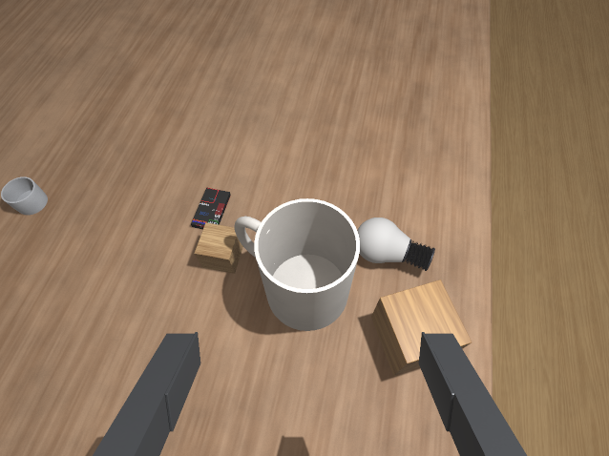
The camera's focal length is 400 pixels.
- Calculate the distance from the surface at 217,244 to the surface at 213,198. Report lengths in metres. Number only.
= 0.079
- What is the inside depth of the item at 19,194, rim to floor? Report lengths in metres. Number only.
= 0.022
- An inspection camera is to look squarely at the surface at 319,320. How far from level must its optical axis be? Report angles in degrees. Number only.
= 0
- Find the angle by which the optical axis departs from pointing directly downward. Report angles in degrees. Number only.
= 29
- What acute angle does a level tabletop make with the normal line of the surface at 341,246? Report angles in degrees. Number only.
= 0
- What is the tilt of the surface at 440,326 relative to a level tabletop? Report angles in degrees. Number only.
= 0
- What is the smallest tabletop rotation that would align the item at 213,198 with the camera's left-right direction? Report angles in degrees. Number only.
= 77
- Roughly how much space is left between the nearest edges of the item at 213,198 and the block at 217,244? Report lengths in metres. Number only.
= 0.008
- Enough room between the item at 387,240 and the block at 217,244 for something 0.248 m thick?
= No.
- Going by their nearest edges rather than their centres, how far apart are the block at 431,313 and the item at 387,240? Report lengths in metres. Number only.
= 0.024
